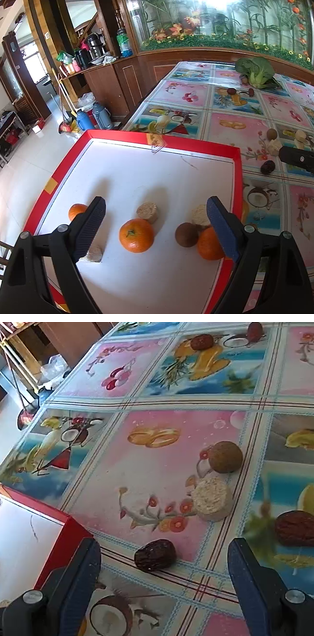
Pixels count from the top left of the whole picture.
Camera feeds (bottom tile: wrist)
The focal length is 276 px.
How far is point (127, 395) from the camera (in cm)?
30.0
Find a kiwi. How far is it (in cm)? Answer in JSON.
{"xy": [225, 458], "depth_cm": 17.6}
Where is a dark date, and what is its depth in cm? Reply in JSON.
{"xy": [155, 554], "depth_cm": 15.7}
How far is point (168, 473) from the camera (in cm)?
20.9
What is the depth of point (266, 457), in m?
0.18
